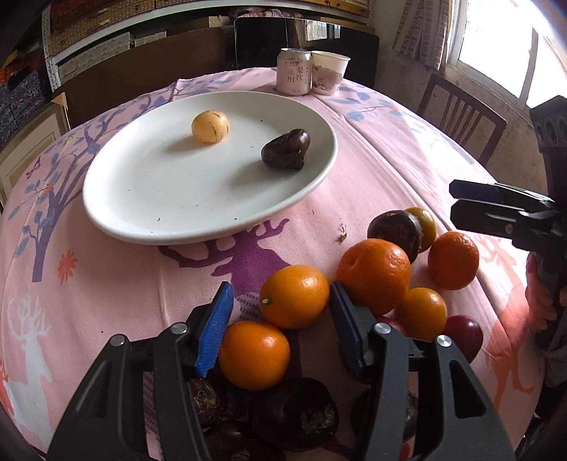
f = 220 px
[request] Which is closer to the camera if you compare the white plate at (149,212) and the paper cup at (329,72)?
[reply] white plate
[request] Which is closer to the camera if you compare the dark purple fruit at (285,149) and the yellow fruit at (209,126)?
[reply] dark purple fruit
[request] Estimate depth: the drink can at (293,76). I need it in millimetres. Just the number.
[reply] 307
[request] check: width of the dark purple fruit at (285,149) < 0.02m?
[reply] No
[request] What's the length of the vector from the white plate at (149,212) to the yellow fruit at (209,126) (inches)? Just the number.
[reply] 4.3
